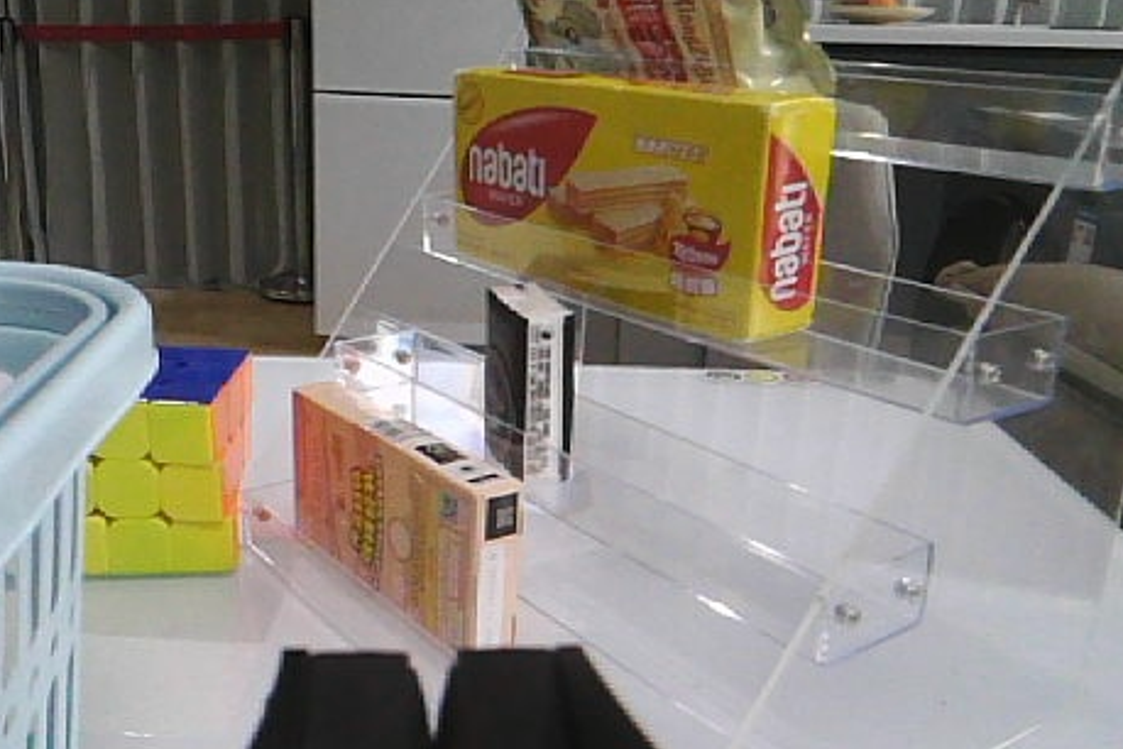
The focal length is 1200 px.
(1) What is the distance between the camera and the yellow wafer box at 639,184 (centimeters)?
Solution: 49.1 centimeters
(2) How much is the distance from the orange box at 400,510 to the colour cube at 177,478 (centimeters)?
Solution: 11.4 centimeters
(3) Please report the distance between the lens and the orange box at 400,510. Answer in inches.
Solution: 20.4 inches
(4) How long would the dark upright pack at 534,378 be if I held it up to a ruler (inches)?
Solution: 3.2 inches
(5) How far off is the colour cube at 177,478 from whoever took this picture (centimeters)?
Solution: 56.3 centimeters
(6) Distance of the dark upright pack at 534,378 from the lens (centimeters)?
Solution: 49.2 centimeters
